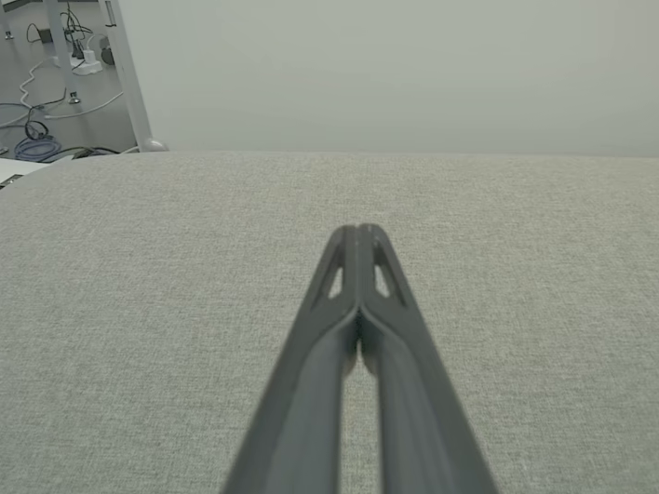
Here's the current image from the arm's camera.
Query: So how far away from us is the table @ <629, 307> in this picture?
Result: I'd estimate 279 mm.
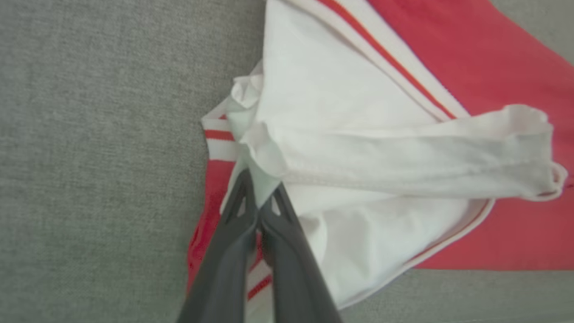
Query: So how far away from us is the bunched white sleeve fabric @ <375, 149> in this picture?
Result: I'd estimate 145 mm.
